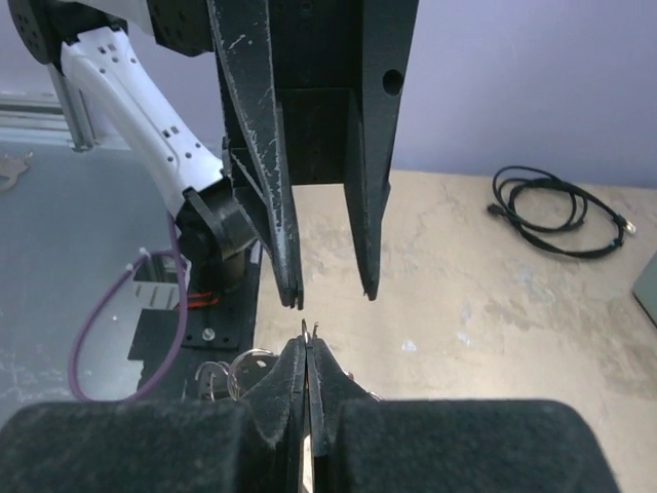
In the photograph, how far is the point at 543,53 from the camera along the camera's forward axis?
647 millimetres

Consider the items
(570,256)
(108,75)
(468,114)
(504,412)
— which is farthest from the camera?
(468,114)

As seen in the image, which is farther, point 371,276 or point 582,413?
point 582,413

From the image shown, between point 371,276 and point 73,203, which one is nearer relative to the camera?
point 371,276

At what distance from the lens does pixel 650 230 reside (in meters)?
0.71

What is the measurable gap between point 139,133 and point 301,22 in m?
0.32

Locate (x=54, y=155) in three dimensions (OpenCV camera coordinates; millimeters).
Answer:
(-425, -141, 675)

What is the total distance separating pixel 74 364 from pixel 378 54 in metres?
0.44

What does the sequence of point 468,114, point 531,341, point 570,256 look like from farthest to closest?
point 468,114
point 570,256
point 531,341

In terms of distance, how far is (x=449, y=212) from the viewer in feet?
2.27

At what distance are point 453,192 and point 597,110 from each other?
0.26 metres

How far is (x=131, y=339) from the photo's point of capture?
1.564ft

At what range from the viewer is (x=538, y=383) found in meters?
0.50

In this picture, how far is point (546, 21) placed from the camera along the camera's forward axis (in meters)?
0.62

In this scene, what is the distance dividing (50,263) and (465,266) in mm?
536

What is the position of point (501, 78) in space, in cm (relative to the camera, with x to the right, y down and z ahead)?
(25.6, -24.9, 67.0)

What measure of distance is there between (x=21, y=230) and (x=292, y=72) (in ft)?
1.80

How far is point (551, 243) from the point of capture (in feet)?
2.18

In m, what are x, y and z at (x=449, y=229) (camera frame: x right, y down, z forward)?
(0.177, -0.025, 0.664)

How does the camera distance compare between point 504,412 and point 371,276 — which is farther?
point 371,276

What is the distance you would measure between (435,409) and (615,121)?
855 mm

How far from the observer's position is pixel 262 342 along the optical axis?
50.0cm

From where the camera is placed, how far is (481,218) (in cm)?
68.9
